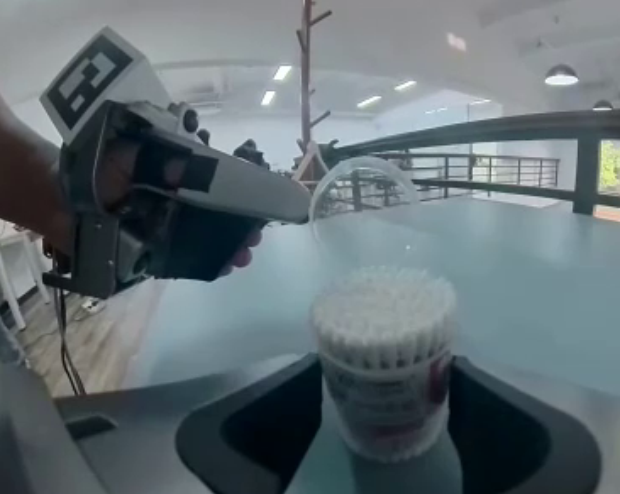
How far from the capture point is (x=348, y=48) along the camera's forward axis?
3.181 metres

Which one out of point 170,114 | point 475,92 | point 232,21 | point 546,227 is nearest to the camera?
point 170,114

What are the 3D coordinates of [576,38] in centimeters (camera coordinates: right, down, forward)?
(414.1, -361.1, 192.6)

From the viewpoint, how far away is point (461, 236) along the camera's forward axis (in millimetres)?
406

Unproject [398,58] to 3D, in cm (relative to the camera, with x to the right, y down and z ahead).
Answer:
(124.4, -304.5, 332.4)

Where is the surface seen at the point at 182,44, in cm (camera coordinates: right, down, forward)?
(-173.3, -238.0, 264.9)

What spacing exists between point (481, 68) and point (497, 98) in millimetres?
768

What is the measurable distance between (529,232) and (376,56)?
4.179m

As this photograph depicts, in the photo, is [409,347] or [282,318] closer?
[409,347]

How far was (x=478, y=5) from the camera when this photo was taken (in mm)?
2522

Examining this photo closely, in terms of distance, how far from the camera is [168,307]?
305 mm

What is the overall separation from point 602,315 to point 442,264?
20.0cm

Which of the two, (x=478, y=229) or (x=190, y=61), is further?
(x=190, y=61)

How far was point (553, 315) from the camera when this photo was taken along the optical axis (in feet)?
0.522

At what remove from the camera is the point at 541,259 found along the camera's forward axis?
255mm

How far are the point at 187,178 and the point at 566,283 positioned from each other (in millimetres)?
361

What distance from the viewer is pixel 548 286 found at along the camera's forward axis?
199 mm

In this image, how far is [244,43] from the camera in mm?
2810

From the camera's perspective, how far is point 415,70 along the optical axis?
11.339ft

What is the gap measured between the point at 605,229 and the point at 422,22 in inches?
180.03

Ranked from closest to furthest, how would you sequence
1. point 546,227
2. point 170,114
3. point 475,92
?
point 170,114
point 546,227
point 475,92

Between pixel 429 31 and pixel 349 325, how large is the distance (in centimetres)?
493.2

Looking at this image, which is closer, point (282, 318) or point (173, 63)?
point (282, 318)
